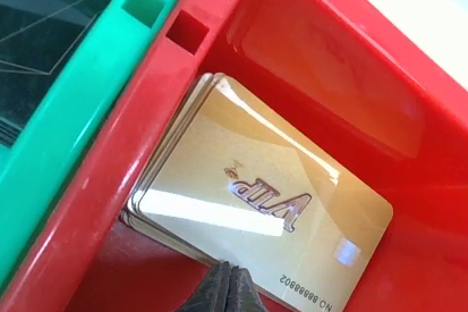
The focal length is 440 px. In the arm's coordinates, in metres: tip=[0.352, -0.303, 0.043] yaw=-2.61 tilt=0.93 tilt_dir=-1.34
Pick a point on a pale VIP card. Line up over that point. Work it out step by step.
Pale VIP card: pixel (243, 191)
Where the gripper would land: (229, 275)
Error right in the image: about 0.004 m
Error up in the image: about 0.029 m
Image right, in the arm's axes = (cos(yaw), sin(yaw)) = (cos(-2.61), sin(-2.61)) = (-0.862, -0.507)
Image up, in the arm's axes = (-sin(yaw), cos(yaw)) = (0.507, -0.862)
Move = error right * image right + error up * image up = 0.004 * (-0.862, -0.507) + 0.029 * (0.507, -0.862) = (0.011, -0.027) m
Goal = tip + move = (0.352, -0.303) + (0.011, -0.027) = (0.363, -0.330) m
Length of the move = sqrt(0.011^2 + (-0.027)^2) = 0.029 m
Lined up to begin with (within 0.02 m)? 0.029 >= 0.02, so no
